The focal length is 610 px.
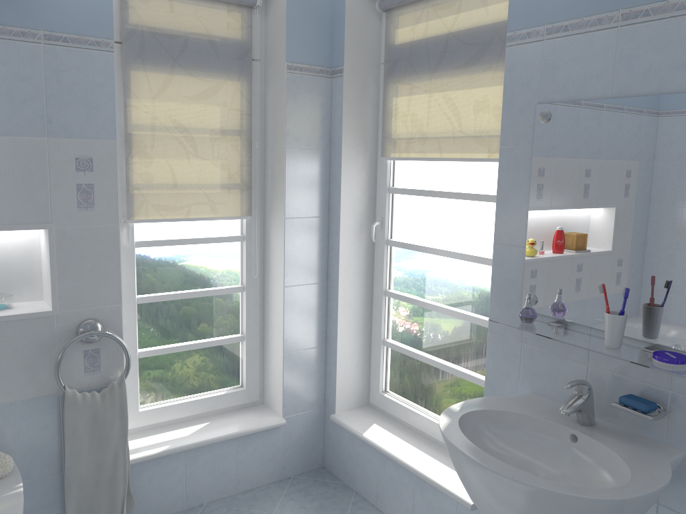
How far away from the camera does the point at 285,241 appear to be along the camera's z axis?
2.89 m

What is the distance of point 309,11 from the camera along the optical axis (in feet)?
9.17

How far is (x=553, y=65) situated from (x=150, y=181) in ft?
5.60

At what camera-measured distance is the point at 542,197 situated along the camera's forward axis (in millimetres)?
1967

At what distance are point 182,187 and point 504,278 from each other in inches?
58.5

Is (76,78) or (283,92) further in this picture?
(283,92)

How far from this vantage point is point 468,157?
2.46 metres

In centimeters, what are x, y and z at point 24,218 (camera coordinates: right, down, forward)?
(-118, -14, 224)

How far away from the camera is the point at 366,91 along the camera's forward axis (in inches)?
115

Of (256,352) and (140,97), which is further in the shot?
(256,352)

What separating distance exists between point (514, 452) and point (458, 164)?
47.7 inches

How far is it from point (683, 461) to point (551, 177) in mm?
899

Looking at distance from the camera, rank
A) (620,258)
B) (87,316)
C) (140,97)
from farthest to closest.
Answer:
1. (140,97)
2. (87,316)
3. (620,258)

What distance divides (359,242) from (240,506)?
1374mm

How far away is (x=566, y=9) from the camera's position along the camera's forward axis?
6.10ft

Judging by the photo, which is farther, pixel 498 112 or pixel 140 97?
pixel 140 97

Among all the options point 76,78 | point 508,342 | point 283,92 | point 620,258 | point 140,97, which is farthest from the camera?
point 283,92

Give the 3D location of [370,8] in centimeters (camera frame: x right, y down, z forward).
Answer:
(13, -118, 287)

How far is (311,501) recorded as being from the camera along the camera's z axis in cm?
289

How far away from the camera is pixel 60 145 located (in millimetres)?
2278

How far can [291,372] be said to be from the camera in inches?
119

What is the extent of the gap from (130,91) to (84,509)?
5.70 ft

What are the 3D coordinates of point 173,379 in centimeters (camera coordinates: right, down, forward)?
(-81, 58, 288)
